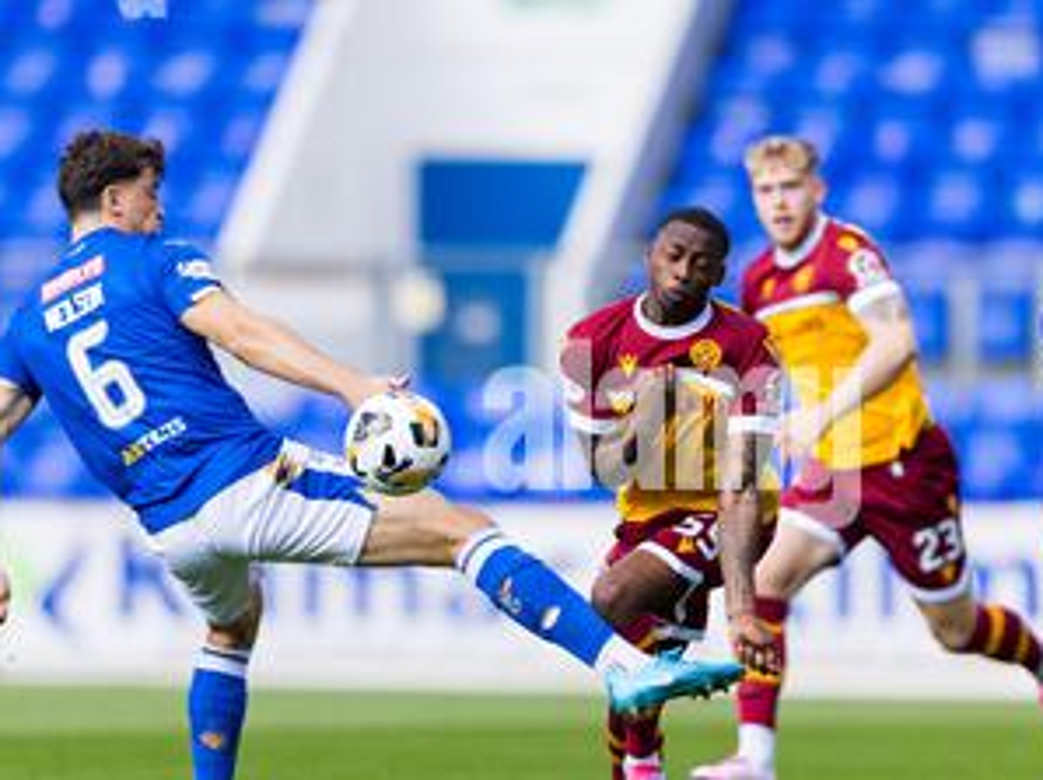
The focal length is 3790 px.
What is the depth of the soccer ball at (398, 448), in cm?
957.8
